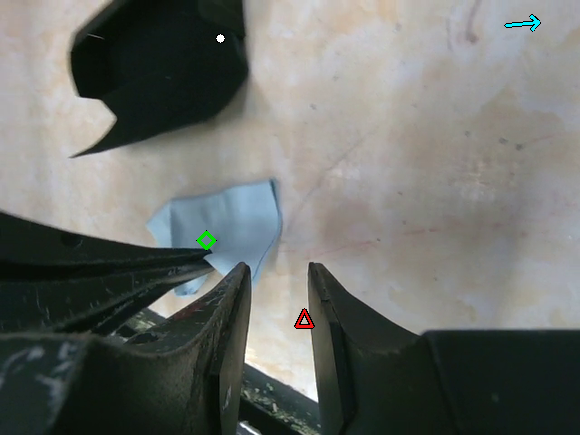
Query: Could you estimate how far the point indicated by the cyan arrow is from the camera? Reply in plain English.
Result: It's roughly 11.7 cm from the lens.
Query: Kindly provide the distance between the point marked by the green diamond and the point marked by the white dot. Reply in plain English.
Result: Just about 12.2 cm.
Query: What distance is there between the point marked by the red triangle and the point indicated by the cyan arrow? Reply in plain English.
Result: Roughly 15.9 cm.
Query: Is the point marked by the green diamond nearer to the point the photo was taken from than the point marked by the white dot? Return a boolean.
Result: false
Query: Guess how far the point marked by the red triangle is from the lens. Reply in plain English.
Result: Somewhere near 19.2 cm.
